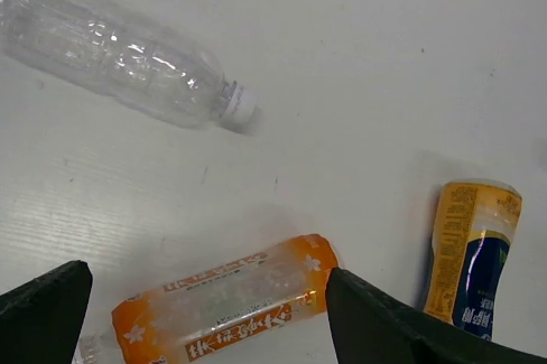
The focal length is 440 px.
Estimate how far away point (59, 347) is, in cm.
12.4
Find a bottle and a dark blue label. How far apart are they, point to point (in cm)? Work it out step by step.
Bottle: at (71, 34), depth ≈ 33.4 cm
Dark blue label: at (487, 253), depth ≈ 35.8 cm
Gap across the image ≈ 37.3 cm
Depth gap = 35.8 - 33.4 = 2.4 cm
Straight-line distance = √(gap across the image² + depth gap²) = √(37.3² + 2.4²) = 37.4 cm
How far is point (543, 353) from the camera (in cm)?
43.2
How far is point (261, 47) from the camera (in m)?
0.39
